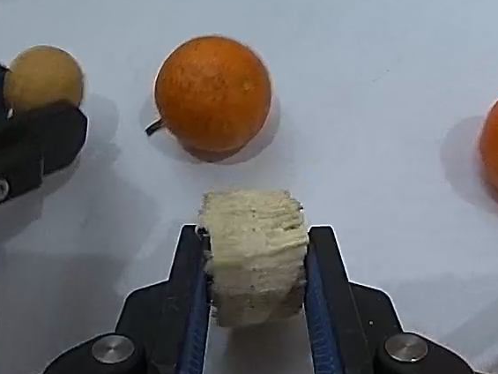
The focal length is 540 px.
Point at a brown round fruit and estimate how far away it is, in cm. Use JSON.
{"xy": [210, 87], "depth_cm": 13.9}
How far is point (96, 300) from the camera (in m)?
0.136
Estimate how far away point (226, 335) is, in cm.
12.8
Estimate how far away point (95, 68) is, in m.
0.184
